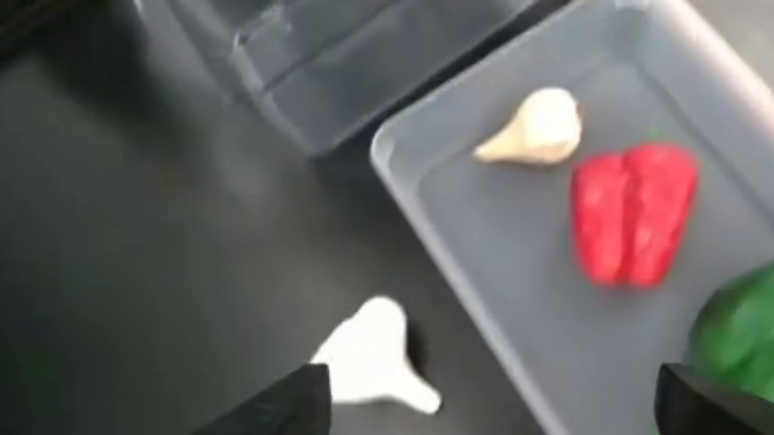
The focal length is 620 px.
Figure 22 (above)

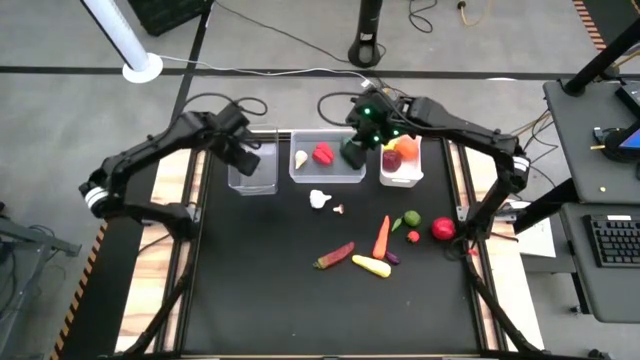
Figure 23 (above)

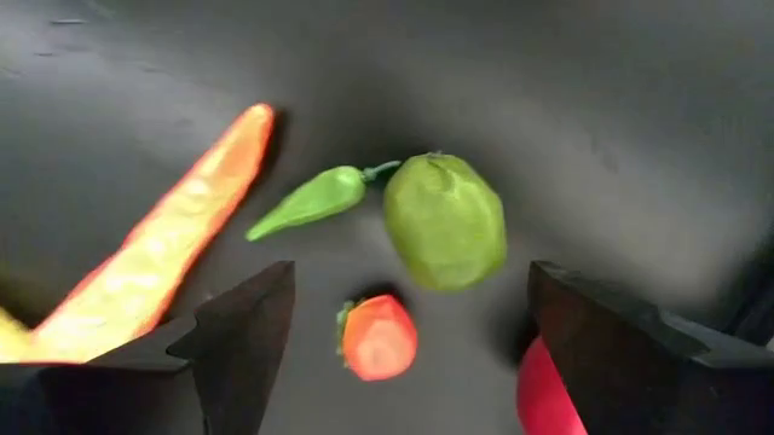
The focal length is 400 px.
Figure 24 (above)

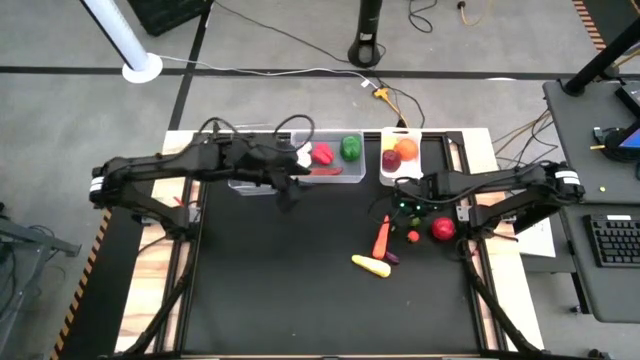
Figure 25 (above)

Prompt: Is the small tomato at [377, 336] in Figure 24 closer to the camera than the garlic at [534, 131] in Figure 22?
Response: yes

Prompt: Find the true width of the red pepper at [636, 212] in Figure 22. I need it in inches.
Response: about 2.3 in

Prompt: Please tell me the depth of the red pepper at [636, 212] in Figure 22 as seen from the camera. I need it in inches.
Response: about 12.4 in

